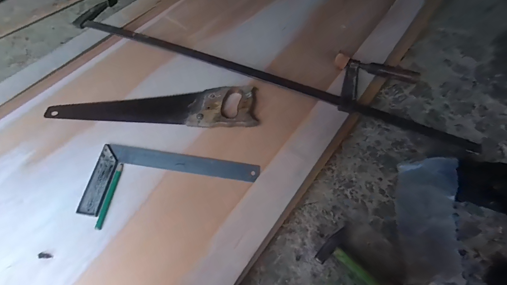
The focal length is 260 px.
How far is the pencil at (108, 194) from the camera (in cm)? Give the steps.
Edge pixels: (120, 163), (97, 229)
Actual size across the line of sight ≈ 14.6 cm
Apparent size = √((120 - 97)² + (229 - 163)²) = 70 px
Distance = focal length · actual size / apparent size = 260 · 14.6 / 70 = 54.2 cm
